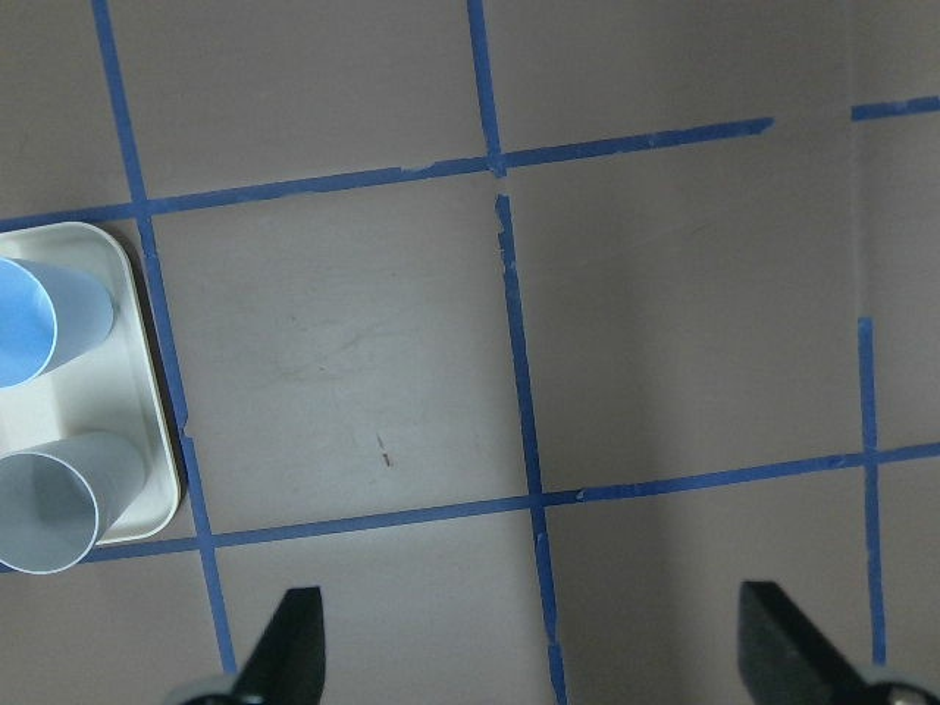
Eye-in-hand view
How far would my fingertips travel in a straight line to get to the cup seen at [66, 488]? Round it. Reply in plain English.
Looks like 42 cm.
